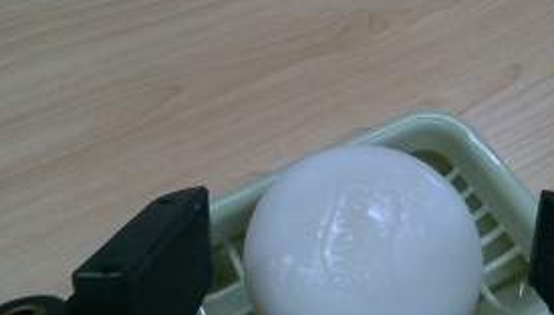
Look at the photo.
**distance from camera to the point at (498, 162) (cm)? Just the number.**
14.1

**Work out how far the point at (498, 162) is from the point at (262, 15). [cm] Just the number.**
14.8

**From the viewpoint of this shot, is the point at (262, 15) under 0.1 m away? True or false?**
false

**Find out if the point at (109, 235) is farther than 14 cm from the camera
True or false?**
true

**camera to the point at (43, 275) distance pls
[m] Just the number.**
0.172

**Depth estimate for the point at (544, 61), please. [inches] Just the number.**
8.1

